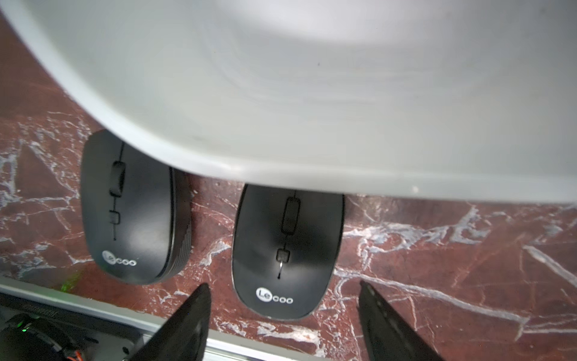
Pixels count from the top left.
> Left or right of the gripper: the neighbour mouse?
Left
> How far must the jaws travel forward to reach the level of the neighbour mouse?
2.4 cm
